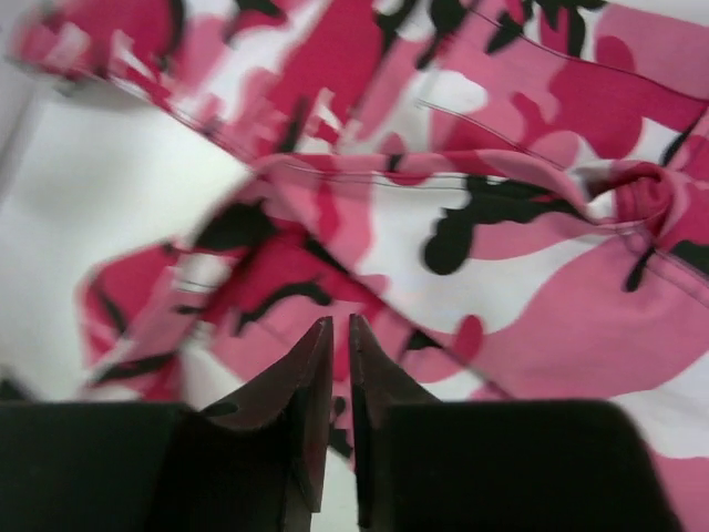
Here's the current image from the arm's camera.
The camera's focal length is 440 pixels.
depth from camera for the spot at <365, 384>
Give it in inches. 3.5
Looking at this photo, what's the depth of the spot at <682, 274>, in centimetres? 21.3
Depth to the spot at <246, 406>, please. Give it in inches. 3.0
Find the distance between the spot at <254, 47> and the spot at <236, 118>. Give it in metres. 0.066
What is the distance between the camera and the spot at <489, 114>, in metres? 0.268
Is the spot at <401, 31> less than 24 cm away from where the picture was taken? No
